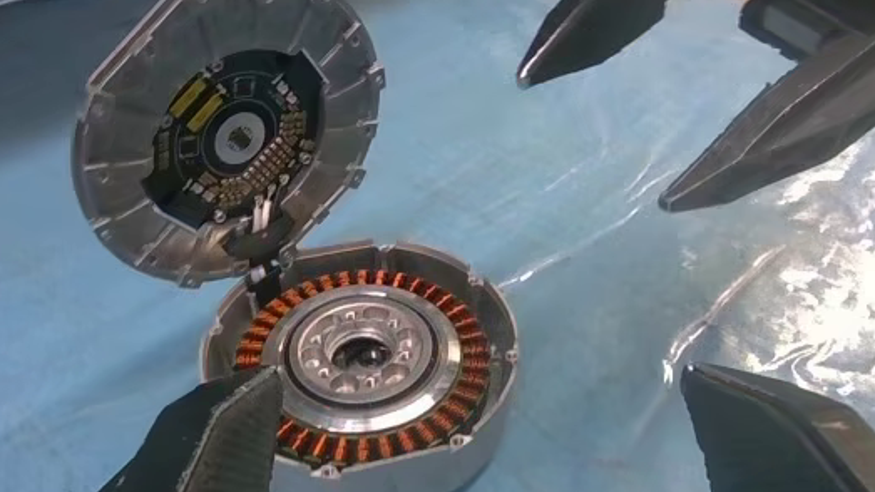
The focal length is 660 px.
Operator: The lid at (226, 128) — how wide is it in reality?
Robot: Somewhere near 3.5 inches.
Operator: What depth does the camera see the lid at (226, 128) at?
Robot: It's roughly 7.0 inches from the lens.
